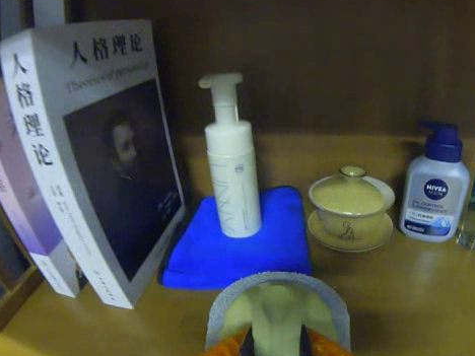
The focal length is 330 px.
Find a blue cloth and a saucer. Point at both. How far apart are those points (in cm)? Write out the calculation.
Blue cloth: pixel (214, 260), depth ≈ 28.2 cm
Saucer: pixel (371, 231), depth ≈ 29.4 cm
Offset across the image ≈ 14.3 cm
Depth offset = 29.4 − 28.2 = 1.2 cm
Straight-line distance = √(offset across the image² + depth offset²) = √(14.3² + 1.2²) = 14.4 cm
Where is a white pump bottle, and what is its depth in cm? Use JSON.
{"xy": [231, 158], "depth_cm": 28.5}
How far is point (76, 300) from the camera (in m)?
0.263
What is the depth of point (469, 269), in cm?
27.4
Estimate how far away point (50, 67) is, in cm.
15.4
